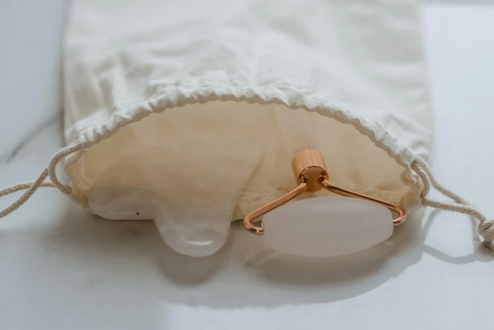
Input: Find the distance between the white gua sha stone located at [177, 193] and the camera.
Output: Its depth is about 0.247 m.
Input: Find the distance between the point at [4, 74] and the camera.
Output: Its depth is about 0.299 m.
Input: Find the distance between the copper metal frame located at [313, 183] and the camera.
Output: Its depth is about 0.241 m.
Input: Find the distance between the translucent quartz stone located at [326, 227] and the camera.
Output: Its depth is about 0.227 m.
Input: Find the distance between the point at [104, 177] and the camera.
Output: Its depth is about 0.245 m.
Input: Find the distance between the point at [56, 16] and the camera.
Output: Its depth is about 0.334 m.
